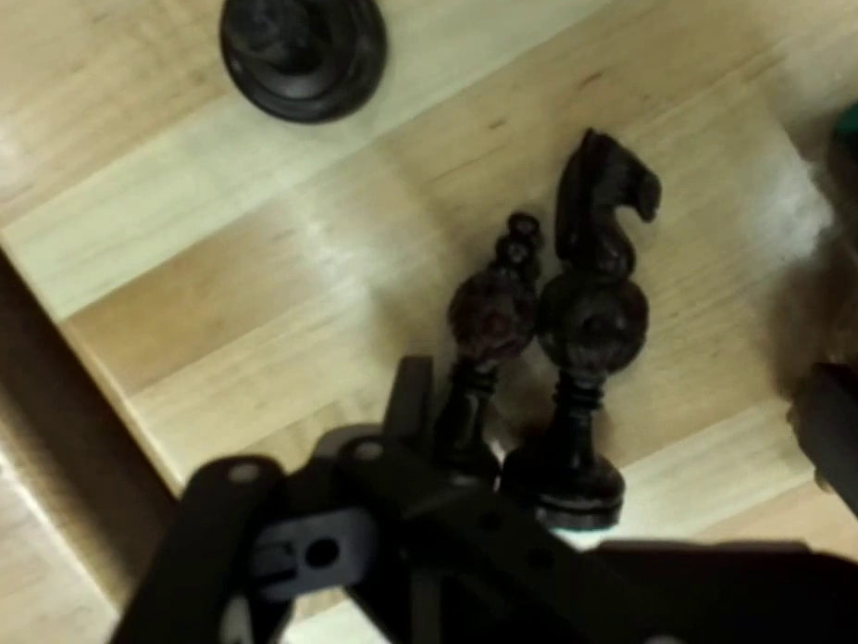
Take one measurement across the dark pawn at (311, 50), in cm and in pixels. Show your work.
Actual span ≈ 3.6 cm
Opposite edges: (221, 50), (387, 50)
Apparent span = 387 - 221 = 166 px
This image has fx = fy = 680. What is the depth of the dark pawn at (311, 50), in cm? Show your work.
Distance = focal length × actual span / apparent span = 680 × 3.6 / 166 = 14.7 cm
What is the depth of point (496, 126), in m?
0.16
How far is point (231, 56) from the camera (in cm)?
15.0
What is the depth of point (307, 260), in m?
0.17
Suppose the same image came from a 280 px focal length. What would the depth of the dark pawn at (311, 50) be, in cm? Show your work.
Distance = focal length × actual span / apparent span = 280 × 3.6 / 166 = 6.1 cm
